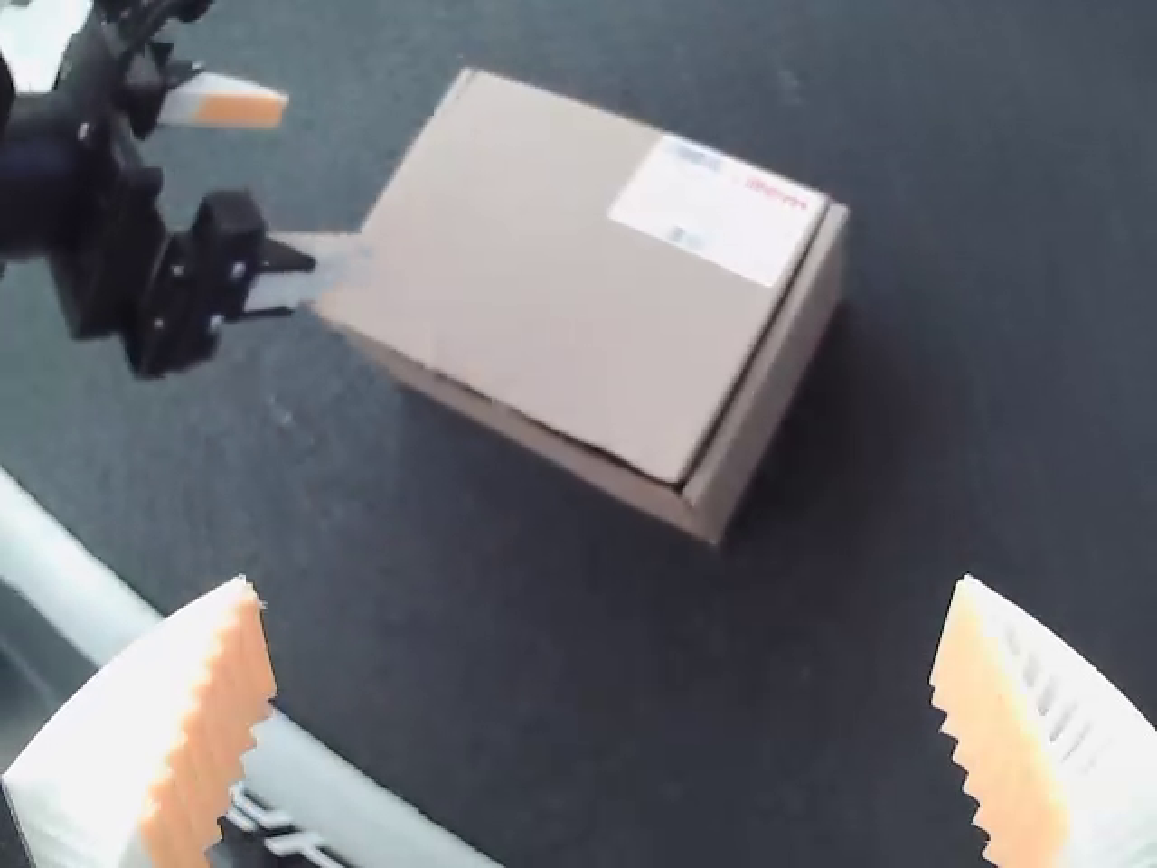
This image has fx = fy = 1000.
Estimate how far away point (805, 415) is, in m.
0.431
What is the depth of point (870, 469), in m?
0.419
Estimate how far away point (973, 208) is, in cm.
43.9
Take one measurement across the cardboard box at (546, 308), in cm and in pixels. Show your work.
Physical size ≈ 14.0 cm
Endpoints: (489, 425), (639, 124)
Apparent size = sqrt((639 - 489)^2 + (425 - 124)^2) = 336 px
